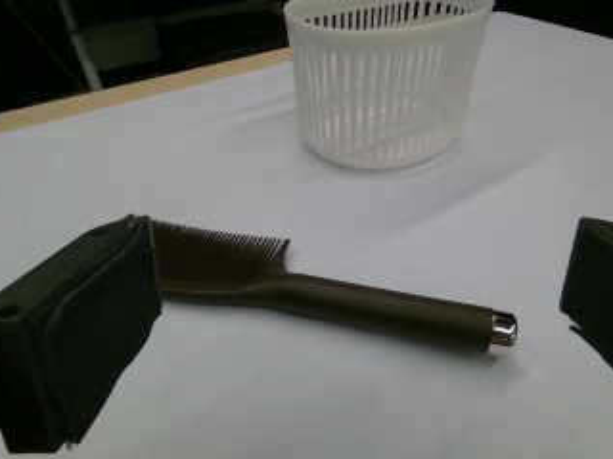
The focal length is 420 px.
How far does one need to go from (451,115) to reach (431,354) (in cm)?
17.1

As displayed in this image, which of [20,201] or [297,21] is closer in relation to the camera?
[297,21]

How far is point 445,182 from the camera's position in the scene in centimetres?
27.3

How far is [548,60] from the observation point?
0.44 m

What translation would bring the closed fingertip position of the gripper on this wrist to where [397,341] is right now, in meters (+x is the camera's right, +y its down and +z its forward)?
(0.024, 0.048, 0.072)

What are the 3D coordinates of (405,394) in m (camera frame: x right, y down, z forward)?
(0.040, 0.066, 0.164)

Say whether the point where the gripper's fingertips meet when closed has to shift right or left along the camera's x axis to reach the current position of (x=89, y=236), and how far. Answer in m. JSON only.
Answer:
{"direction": "left", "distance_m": 0.060}

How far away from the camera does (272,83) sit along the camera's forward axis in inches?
16.10

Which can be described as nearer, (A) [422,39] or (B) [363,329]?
(B) [363,329]

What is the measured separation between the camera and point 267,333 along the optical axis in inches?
7.45

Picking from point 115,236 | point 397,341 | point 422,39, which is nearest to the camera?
point 115,236

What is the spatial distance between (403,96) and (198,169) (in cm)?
14.7

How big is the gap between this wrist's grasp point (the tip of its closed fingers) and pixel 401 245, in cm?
12.4

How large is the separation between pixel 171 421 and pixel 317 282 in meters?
0.08

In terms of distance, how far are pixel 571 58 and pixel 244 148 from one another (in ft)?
1.27

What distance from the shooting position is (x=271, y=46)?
3.716 ft

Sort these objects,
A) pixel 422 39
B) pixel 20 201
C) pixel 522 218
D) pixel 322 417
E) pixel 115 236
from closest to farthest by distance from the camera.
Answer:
pixel 115 236
pixel 322 417
pixel 422 39
pixel 522 218
pixel 20 201

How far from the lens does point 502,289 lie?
0.20m

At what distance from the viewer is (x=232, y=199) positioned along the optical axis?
0.27 m

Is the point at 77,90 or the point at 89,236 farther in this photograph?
the point at 77,90

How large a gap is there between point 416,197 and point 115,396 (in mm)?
194

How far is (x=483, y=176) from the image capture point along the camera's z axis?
0.907 ft

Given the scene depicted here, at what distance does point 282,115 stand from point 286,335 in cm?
22.0

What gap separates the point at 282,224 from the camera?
0.25 metres

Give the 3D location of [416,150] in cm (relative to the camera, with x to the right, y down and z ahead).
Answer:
(7.5, -5.4, 27.8)

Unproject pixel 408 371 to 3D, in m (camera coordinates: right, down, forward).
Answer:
(0.043, 0.060, 0.172)

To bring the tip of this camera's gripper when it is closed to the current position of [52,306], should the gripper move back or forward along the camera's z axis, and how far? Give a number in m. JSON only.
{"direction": "back", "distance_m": 0.048}
